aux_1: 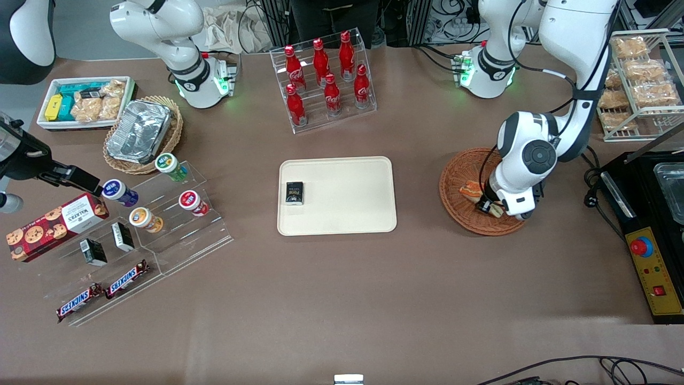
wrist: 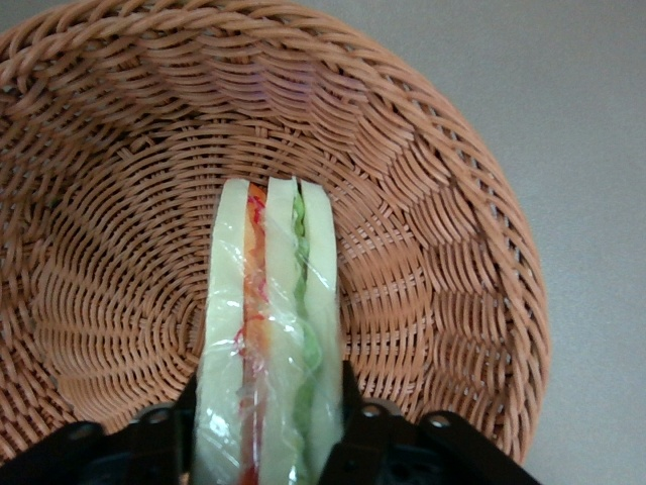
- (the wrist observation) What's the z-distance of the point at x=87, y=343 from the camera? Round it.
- 0.21m.
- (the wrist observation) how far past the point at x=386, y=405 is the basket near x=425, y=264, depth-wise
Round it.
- 0.07m.
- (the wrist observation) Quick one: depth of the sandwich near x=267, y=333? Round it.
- 0.13m.
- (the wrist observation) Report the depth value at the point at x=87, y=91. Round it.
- 0.17m.
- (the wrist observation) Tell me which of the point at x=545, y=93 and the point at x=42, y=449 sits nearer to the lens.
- The point at x=42, y=449.
